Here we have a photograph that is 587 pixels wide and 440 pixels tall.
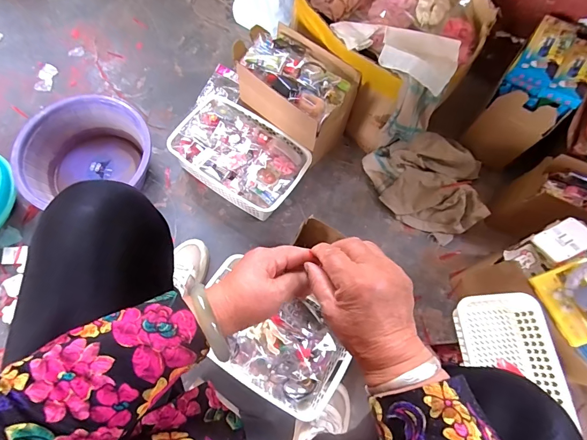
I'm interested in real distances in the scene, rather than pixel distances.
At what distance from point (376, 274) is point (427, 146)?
2.113 ft

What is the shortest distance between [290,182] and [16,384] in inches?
24.05

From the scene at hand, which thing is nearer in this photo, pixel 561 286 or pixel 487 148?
pixel 561 286

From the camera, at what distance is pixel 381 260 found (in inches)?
12.59

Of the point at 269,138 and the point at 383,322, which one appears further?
the point at 269,138

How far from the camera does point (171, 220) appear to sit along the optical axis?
820 millimetres

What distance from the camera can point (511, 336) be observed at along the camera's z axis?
618 millimetres

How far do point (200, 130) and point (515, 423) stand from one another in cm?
73.0

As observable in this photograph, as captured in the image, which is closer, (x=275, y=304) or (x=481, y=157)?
(x=275, y=304)

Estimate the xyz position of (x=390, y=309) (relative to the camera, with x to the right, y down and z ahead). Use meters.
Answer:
(0.078, 0.073, 0.299)

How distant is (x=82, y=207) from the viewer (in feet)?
1.08

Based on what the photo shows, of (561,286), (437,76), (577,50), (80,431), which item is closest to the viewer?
(80,431)

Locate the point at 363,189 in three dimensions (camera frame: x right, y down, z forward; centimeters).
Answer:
(17.3, -7.6, 90.9)

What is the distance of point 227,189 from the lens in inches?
30.42

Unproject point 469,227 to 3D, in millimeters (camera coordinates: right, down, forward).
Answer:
(404, 17, 861)

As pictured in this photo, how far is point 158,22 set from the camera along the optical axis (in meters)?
1.01

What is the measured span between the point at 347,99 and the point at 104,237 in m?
0.57

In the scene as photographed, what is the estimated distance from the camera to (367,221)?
0.88 meters

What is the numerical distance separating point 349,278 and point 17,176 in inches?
30.98

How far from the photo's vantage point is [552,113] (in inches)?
30.99

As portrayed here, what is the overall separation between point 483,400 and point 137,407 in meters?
0.32

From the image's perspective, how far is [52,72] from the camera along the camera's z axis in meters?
0.91

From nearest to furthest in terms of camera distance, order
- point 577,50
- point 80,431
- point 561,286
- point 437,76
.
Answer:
point 80,431 < point 561,286 < point 437,76 < point 577,50
